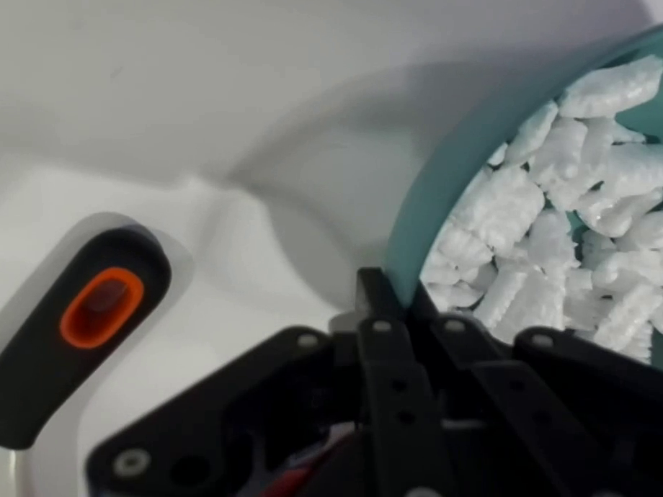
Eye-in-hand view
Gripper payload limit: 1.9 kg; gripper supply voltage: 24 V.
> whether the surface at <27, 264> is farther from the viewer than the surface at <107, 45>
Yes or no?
Yes
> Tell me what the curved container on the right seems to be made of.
It looks like it is made of smooth plastic, though it could be another glossy material.
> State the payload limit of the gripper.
1.9 kg
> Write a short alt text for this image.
A black robotic gripper at the rim of a teal bowl filled with white chunks, with a black and orange handle lying to the left.
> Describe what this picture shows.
A black gripper reaches in from the bottom edge to the rim of a teal bowl holding irregular white pieces, while a black handle with an orange-lined hole rests on a white surface at the left.
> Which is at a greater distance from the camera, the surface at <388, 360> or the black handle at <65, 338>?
The black handle at <65, 338>
